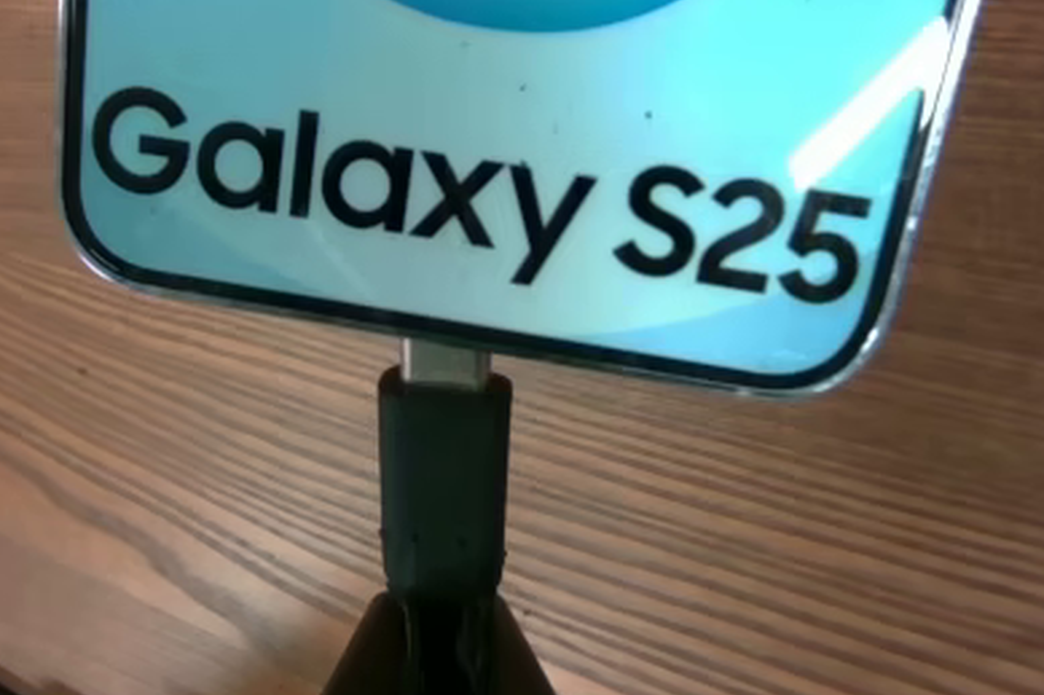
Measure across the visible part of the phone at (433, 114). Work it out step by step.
Real size ≈ 6.5 cm
Edges: (63, 114), (946, 114)
Apparent size = 946 - 63 = 883 px
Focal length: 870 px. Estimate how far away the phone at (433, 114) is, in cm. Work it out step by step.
Distance = focal length * real size / apparent size = 870 * 6.5 / 883 = 6.4 cm
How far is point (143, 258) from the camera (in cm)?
7.0
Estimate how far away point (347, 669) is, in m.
0.073
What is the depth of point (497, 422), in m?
0.080
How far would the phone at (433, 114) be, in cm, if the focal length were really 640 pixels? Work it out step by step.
Distance = focal length * real size / apparent size = 640 * 6.5 / 883 = 4.7 cm
